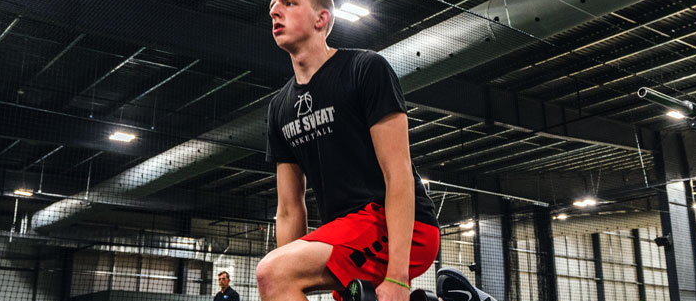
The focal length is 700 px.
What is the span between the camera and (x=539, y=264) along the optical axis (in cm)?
1125

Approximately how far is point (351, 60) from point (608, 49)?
7.96 meters

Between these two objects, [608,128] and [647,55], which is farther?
[608,128]

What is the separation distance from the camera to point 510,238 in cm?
1118

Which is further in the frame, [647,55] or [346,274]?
[647,55]

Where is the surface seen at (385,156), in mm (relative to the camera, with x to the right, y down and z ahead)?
(88, 16, 1606)

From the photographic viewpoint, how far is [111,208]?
12978 millimetres

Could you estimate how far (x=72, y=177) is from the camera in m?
13.8

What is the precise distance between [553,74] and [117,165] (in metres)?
7.74

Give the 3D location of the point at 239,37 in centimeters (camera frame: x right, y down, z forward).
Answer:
(-112, -116, 736)

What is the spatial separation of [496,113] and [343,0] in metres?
3.47

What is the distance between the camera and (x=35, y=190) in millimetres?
11910

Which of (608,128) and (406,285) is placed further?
(608,128)

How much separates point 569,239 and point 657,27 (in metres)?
10.5

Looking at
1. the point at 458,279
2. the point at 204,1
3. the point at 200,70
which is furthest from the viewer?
the point at 200,70

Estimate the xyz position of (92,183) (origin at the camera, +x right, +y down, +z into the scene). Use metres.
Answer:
(-4.90, 0.65, 13.48)

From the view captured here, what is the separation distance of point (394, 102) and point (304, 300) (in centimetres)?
50

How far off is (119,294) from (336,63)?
15030 mm

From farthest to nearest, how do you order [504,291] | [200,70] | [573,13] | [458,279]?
[504,291] → [200,70] → [573,13] → [458,279]

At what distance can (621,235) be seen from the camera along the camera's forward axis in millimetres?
18563

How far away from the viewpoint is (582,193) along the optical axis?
10.7 meters

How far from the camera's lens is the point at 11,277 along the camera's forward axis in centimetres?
1614

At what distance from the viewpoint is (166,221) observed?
56.2 feet
